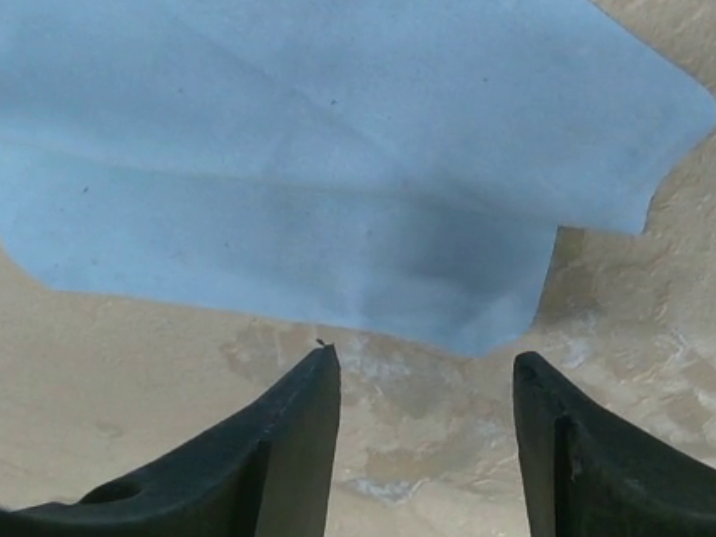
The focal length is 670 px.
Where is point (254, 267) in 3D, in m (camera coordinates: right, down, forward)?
(-0.025, 0.000, 0.164)

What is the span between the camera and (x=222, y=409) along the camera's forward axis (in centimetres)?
19.6

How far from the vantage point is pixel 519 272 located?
147mm

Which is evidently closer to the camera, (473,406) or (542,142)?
(542,142)

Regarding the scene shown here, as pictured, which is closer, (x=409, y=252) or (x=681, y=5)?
(x=681, y=5)

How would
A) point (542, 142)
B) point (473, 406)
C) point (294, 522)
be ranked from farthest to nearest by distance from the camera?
point (473, 406) → point (542, 142) → point (294, 522)

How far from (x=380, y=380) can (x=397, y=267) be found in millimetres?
37

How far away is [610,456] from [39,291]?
15.8 centimetres

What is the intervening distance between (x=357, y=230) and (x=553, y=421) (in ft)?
0.22

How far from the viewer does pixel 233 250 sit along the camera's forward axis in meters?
0.16

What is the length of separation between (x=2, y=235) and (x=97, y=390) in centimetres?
5.3

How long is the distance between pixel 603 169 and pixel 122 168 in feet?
0.35

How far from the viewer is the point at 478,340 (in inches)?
6.31

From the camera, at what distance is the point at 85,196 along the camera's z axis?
0.16 m

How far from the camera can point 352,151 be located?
141mm

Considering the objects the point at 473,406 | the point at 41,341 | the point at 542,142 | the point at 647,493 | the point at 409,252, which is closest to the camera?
the point at 647,493

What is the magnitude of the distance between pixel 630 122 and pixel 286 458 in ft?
0.29

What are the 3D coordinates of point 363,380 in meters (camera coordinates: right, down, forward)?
(0.002, 0.030, 0.176)

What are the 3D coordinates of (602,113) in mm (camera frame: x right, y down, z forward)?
(47, -30, 124)

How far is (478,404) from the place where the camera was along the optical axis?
172 mm

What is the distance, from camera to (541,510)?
10.8 centimetres

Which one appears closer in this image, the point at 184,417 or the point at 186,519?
the point at 186,519

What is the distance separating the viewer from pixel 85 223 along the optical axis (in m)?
0.17
